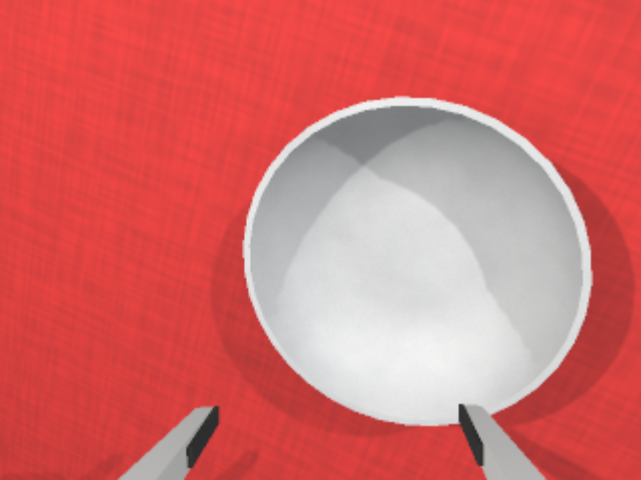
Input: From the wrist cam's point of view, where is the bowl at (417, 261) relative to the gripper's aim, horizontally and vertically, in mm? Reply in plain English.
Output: 32 mm to the right and 24 mm up, then it's aligned.
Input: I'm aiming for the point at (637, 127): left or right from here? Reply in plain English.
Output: right
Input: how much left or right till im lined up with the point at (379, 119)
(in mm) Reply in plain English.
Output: Should be 13 mm to the right.
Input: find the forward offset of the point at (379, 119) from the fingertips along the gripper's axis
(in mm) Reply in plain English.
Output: 71 mm from the fingertips.
